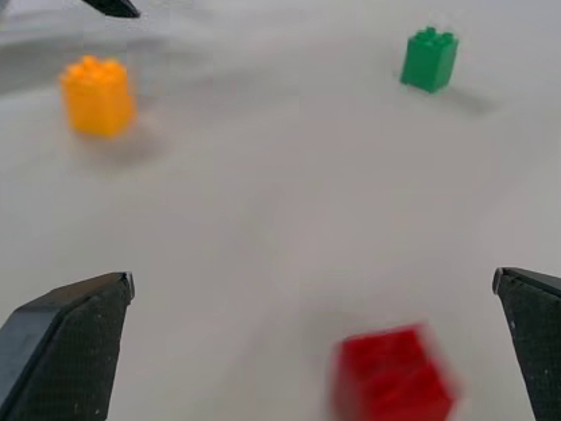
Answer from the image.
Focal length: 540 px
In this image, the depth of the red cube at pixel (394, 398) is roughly 16.5 centimetres.
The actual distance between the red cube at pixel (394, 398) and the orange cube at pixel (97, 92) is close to 25.7 centimetres.
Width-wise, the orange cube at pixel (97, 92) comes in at 4.1 centimetres.
